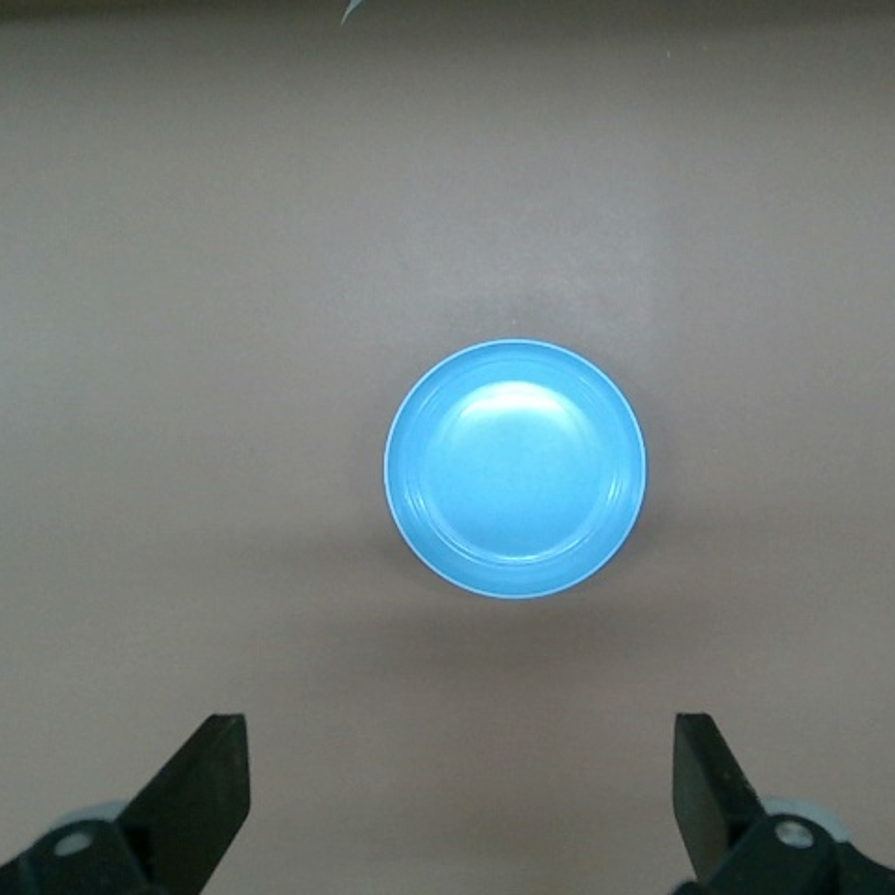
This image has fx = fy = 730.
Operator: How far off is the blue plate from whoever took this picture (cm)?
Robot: 56.6 centimeters
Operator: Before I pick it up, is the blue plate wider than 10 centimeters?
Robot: Yes
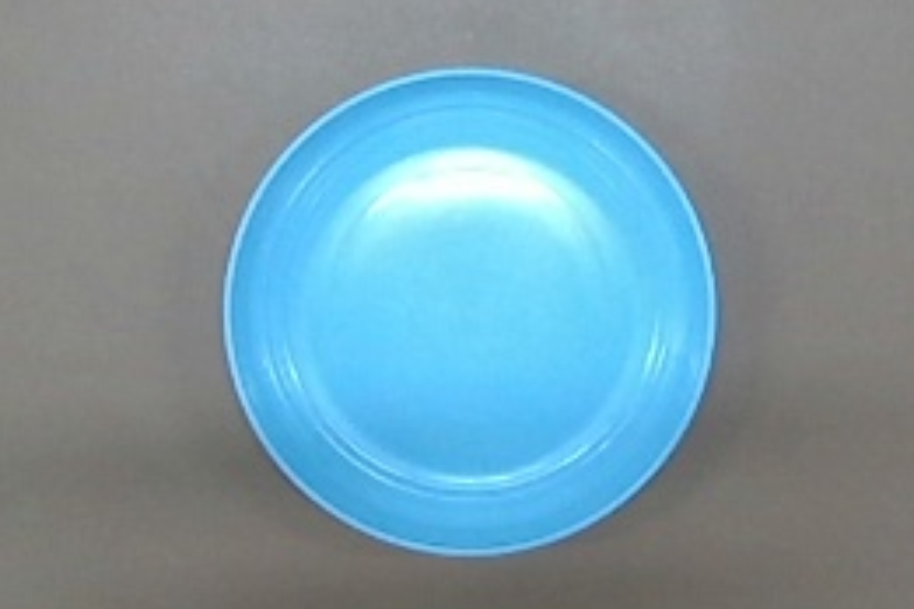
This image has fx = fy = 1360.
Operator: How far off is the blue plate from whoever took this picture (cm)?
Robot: 56.6 centimeters
